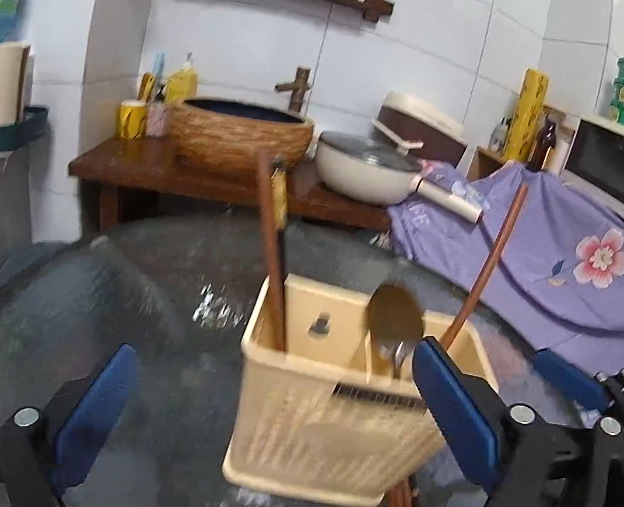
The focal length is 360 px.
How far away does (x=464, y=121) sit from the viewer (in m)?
1.215

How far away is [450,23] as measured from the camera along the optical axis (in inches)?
40.22

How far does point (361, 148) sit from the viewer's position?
0.870 m

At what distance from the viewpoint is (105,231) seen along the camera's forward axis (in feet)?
1.577

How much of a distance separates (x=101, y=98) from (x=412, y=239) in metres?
0.888

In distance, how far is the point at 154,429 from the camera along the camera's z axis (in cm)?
25.1

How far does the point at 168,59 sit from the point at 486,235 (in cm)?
108.6

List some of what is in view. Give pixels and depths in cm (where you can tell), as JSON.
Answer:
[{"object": "leaning brown chopstick", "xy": [489, 263], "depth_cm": 22.2}, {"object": "dark glass worktop", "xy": [136, 292]}]

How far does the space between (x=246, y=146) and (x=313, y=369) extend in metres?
0.677

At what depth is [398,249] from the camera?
848 millimetres

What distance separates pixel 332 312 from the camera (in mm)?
226

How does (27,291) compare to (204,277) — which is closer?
(27,291)

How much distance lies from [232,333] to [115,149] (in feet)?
2.317

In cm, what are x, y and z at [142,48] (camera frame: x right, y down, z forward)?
(-54.3, -67.8, 93.8)

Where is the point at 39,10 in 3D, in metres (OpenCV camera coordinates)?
(-0.635, -0.585, 0.516)

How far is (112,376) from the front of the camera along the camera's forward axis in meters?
0.086

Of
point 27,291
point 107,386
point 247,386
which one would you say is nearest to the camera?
point 107,386

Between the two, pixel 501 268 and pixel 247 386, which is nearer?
pixel 247 386
